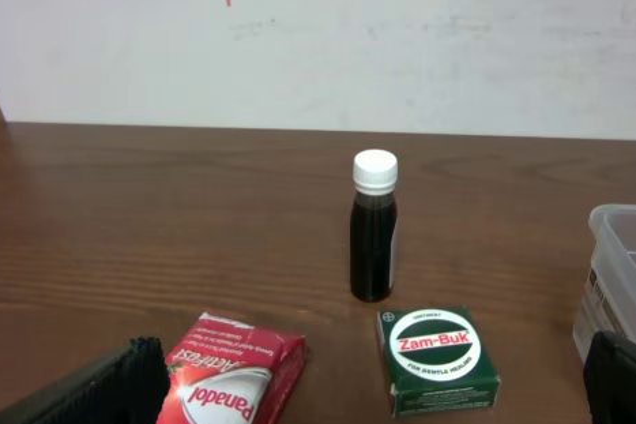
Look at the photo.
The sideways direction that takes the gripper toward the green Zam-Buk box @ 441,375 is right.
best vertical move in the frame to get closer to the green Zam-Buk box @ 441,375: down
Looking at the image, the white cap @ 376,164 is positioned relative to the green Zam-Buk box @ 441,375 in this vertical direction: up.
